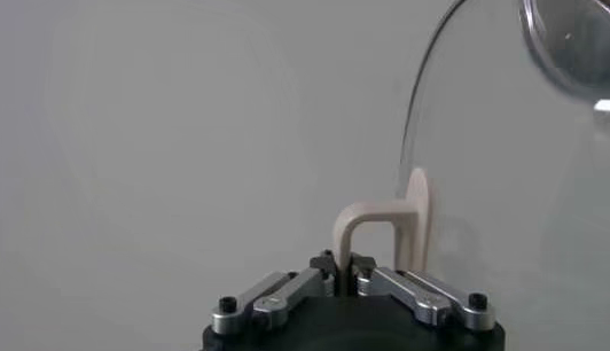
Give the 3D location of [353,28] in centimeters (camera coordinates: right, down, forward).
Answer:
(6.9, -20.6, 52.3)

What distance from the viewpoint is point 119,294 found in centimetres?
65.6

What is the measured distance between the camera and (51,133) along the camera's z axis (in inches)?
24.86

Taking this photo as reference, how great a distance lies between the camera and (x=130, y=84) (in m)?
0.60

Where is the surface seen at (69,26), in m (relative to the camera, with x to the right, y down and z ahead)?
(-0.365, -0.230, 0.593)

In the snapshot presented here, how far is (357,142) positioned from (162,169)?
12.30 inches

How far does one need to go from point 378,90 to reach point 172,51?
0.32 metres

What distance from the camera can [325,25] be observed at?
53.1 cm

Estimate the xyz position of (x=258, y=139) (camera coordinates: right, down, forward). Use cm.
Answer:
(-7.0, -5.5, 57.6)

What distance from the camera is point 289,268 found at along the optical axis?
0.60m

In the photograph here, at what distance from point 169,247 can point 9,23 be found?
43.0 cm

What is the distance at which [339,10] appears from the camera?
52.3cm

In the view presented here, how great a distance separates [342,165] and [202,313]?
34.6 cm

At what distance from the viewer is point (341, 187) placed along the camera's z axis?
56.7 centimetres

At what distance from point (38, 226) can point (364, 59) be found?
620mm

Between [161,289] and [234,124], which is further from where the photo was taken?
[161,289]

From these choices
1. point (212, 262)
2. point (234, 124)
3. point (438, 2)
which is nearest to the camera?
point (438, 2)

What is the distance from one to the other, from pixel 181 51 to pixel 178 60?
15mm

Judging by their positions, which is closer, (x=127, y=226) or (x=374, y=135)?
(x=374, y=135)

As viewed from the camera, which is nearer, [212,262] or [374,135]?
[374,135]

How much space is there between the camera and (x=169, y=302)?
647mm

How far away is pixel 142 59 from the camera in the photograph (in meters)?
0.59

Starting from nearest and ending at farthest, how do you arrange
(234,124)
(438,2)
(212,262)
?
(438,2) < (234,124) < (212,262)
